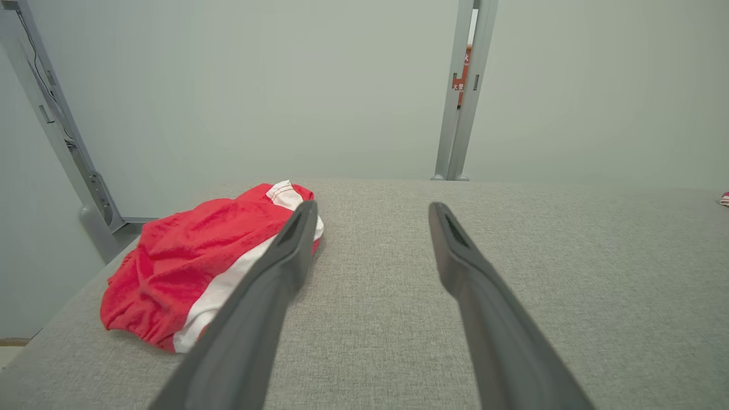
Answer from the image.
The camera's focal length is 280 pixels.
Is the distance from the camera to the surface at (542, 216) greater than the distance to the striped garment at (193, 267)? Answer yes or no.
Yes.
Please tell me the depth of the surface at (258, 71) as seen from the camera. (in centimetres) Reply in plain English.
Relative to the camera, the surface at (258, 71) sits at a depth of 64.2 centimetres.
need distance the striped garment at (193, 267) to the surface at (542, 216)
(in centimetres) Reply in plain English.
In the real scene, the striped garment at (193, 267) and the surface at (542, 216) are separated by 38.8 centimetres, point to point.
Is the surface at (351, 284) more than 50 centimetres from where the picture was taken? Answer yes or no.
No.
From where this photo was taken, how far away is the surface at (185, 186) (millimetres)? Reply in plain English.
The estimated depth of the surface at (185, 186) from the camera is 786 millimetres.
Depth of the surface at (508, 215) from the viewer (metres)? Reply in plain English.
Along the camera's viewing axis, the surface at (508, 215) is 0.356 metres out.
